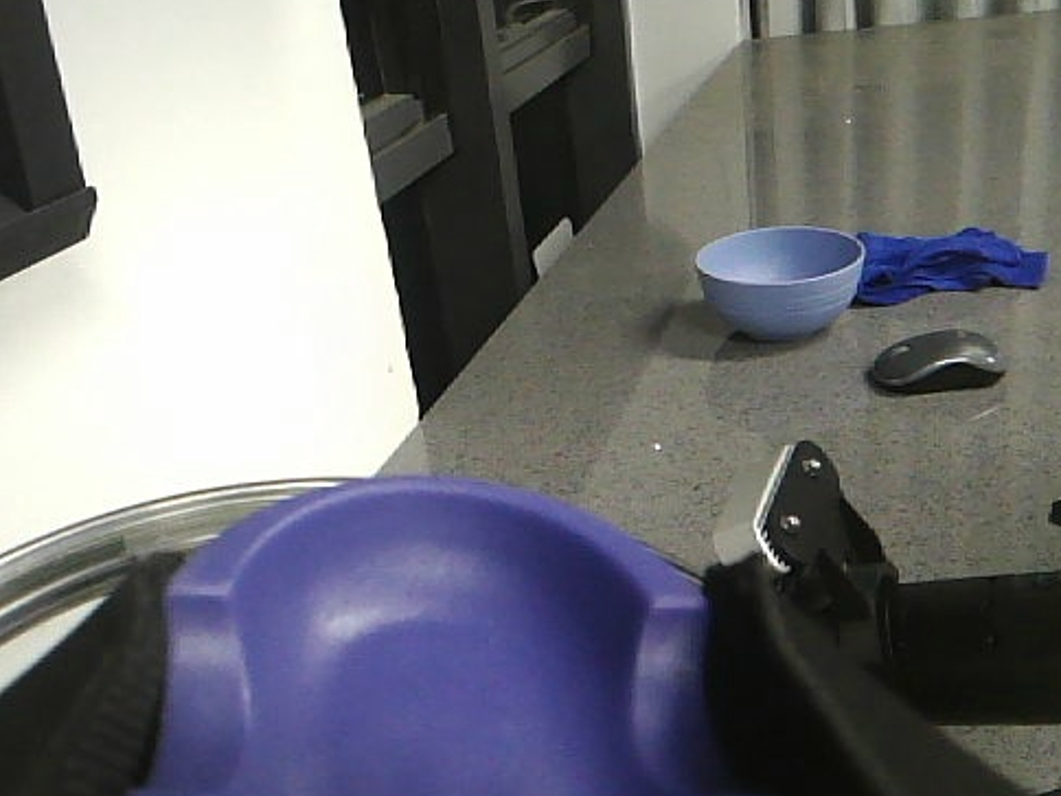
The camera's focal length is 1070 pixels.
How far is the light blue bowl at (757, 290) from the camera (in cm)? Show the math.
Physical size ≈ 12.8 cm
Opposite edges: (702, 282), (858, 282)
Size in pixels = 858 − 702 = 156 px
Distance = focal length × physical size / size in pixels = 1070 × 12.8 / 156 = 87.8 cm
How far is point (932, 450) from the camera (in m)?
0.76
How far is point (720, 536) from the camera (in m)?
0.46
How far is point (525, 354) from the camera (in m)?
1.02
